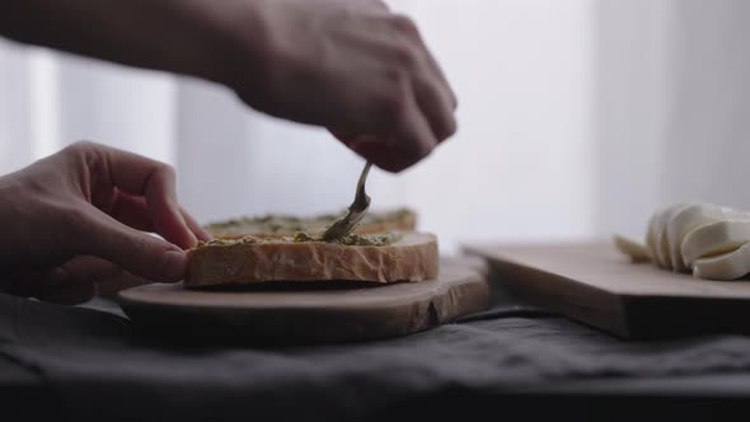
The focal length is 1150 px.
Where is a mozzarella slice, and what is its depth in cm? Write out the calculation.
Location: (687, 226)
Edges: (669, 253), (708, 204)
Apparent span = sqrt((708 - 669)^2 + (253 - 204)^2) = 63 px
True span: about 4.0 cm
Distance from the camera = focal length * true span / apparent span = 1150 * 4.0 / 63 = 73.0 cm
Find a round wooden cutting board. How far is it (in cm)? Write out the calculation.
Location: (306, 308)
Edges: (129, 315), (487, 300)
Apparent span = sqrt((487 - 129)^2 + (315 - 300)^2) = 358 px
True span: about 18.6 cm
Distance from the camera = focal length * true span / apparent span = 1150 * 18.6 / 358 = 59.7 cm
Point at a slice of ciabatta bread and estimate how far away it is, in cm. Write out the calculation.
Location: (314, 259)
Edges: (190, 265), (436, 254)
Apparent span = sqrt((436 - 190)^2 + (265 - 254)^2) = 246 px
True span: about 13.9 cm
Distance from the camera = focal length * true span / apparent span = 1150 * 13.9 / 246 = 65.0 cm
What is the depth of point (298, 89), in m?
0.55
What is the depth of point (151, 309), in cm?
59.7
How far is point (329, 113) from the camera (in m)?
0.56
